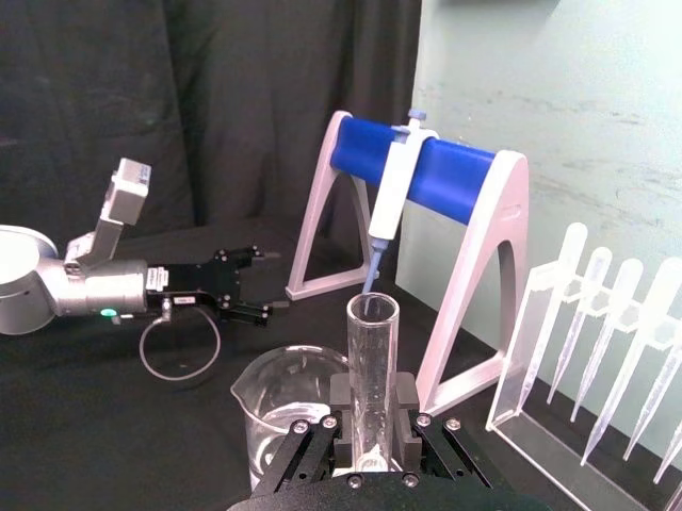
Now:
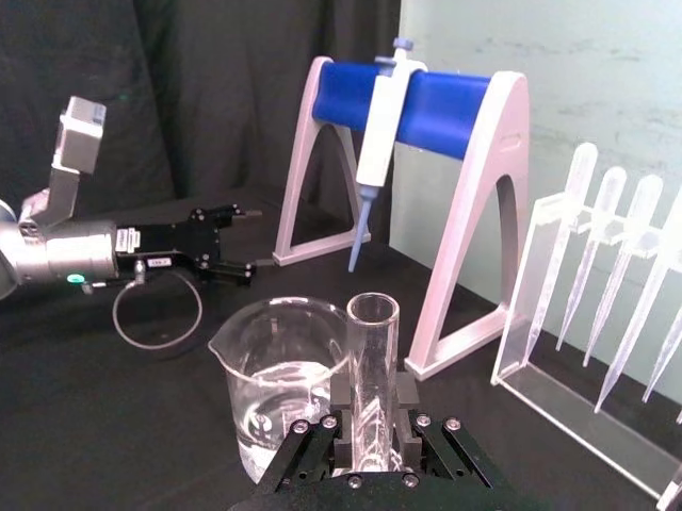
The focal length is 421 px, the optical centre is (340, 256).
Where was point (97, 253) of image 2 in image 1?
[130, 291]
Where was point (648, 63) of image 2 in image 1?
[646, 128]
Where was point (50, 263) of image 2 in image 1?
[88, 298]
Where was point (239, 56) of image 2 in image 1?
[263, 97]
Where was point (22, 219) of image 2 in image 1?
[68, 260]
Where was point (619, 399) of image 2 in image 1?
[605, 453]
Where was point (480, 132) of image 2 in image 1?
[483, 203]
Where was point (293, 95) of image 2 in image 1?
[312, 132]
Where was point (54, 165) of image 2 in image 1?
[102, 217]
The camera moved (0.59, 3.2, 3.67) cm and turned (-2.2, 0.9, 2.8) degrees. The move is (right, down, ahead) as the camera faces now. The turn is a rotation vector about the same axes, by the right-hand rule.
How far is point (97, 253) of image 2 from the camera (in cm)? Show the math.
Match in image 1: (130, 291)
Lens distortion: small
Without the rotation = (130, 291) rotated by (2.2, -0.9, -2.8) degrees = (124, 285)
Disparity in y = 285 - 253 = 32 px
Pixels from centre = 285 - 256 = 29 px
Depth = (focal length × move down - pixels from centre × move ahead) / disparity = (421 × 3.2 - 29 × 3.67) / 32 = (1347.2 - 106.43) / 32 = 1240.77 / 32 = 38.8 cm
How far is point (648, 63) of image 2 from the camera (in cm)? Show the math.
Match in image 1: (646, 128)
Lens distortion: small
Without the rotation = (646, 128) rotated by (2.2, -0.9, -2.8) degrees = (633, 97)
Disparity in y = 97 - 63 = 34 px
Pixels from centre = 97 - 256 = -159 px
Depth = (focal length × move down - pixels from centre × move ahead) / disparity = (421 × 3.2 - (-159) × 3.67) / 34 = (1347.2 - (-583.53)) / 34 = 1930.73 / 34 = 56.8 cm
